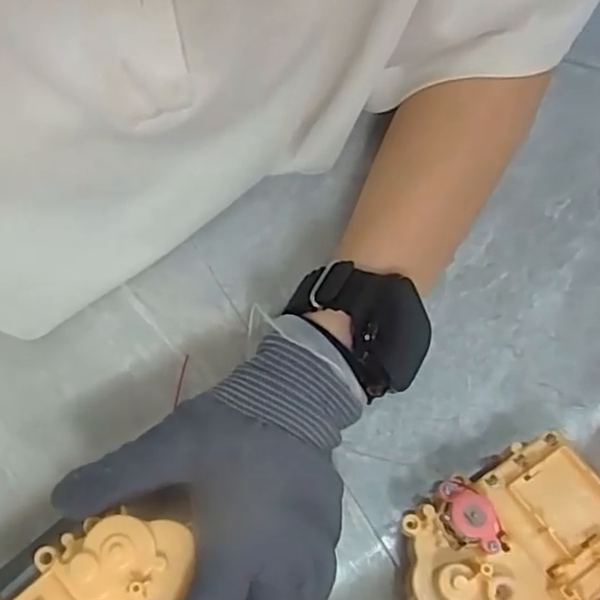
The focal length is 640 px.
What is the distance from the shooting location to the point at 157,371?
1.054ft

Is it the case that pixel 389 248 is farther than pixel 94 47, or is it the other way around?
pixel 389 248

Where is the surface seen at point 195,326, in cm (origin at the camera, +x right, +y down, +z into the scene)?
(-5.5, 1.5, 33.3)

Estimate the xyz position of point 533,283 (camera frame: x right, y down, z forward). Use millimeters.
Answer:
(120, -6, 346)

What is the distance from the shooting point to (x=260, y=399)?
10.31 inches

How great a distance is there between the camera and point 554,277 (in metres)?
0.348

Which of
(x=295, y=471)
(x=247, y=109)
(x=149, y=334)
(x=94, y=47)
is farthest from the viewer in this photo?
(x=149, y=334)

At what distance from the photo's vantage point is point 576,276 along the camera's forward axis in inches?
13.84

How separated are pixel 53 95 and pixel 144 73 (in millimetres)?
32

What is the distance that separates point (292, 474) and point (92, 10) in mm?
176

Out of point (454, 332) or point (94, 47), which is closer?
point (94, 47)

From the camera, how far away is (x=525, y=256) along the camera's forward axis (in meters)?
0.352

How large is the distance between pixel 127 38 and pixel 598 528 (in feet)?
0.865

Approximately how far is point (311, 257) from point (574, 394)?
150 mm

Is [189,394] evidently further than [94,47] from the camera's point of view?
Yes

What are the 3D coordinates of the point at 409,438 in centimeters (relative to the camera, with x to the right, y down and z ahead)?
(5.3, 6.9, 31.0)

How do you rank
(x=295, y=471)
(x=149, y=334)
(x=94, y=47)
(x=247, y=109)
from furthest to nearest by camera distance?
1. (x=149, y=334)
2. (x=247, y=109)
3. (x=295, y=471)
4. (x=94, y=47)

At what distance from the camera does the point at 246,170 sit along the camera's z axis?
13.03 inches

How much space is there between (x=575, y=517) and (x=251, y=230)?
0.703 feet

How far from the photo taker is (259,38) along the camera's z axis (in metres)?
0.264

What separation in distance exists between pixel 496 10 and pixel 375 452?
0.199 metres

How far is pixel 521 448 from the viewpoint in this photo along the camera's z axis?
28.6cm

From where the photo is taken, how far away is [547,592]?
25.8cm
